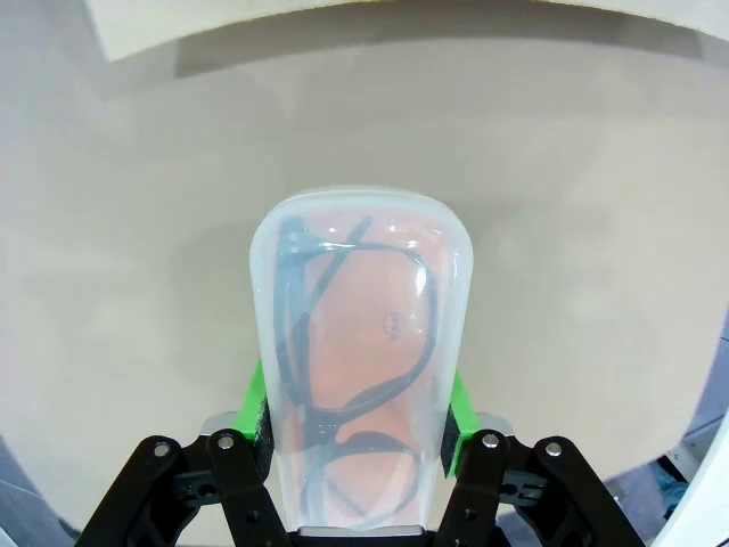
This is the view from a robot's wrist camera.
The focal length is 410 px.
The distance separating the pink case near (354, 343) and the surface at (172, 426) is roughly 18.5 cm.
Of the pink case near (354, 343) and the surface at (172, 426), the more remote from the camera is the surface at (172, 426).
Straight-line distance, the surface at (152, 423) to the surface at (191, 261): 11.9 cm.
